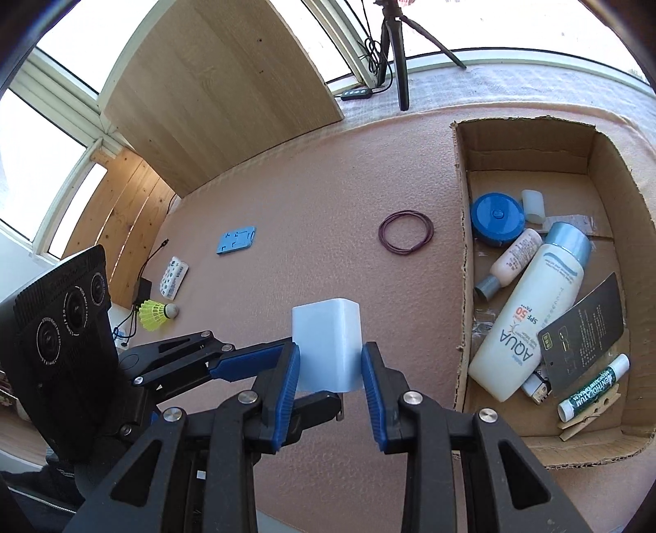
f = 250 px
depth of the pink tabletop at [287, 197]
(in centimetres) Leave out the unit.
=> 34.7
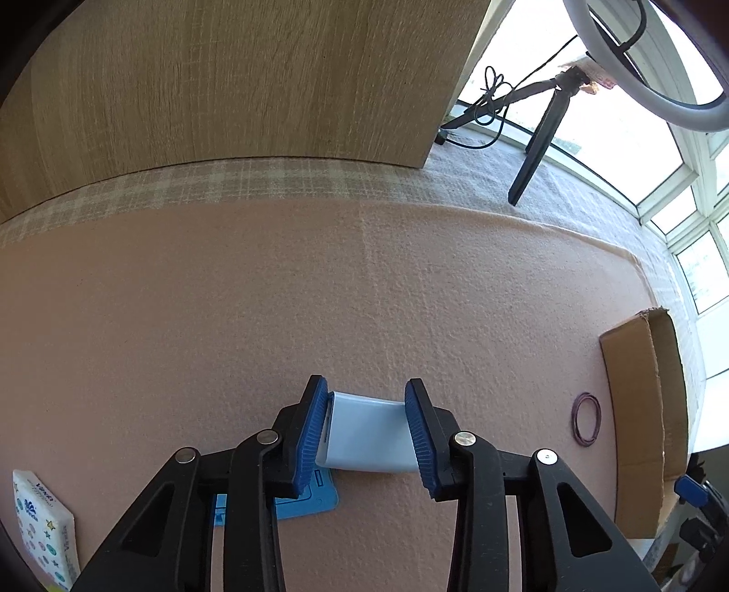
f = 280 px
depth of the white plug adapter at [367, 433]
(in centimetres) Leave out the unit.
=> 11.0
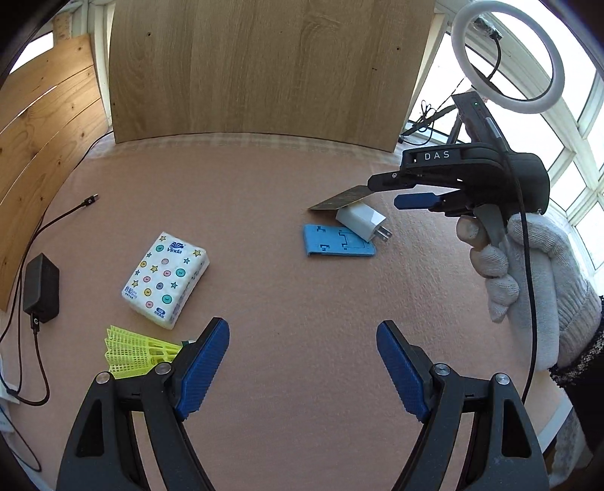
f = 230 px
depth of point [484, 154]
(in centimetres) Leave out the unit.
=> 10.8
